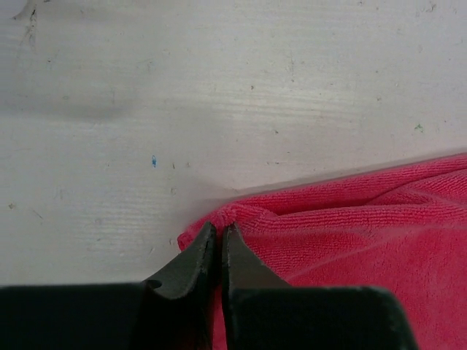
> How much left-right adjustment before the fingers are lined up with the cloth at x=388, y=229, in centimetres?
9.6 to the right
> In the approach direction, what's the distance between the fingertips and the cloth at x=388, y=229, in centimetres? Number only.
0.6
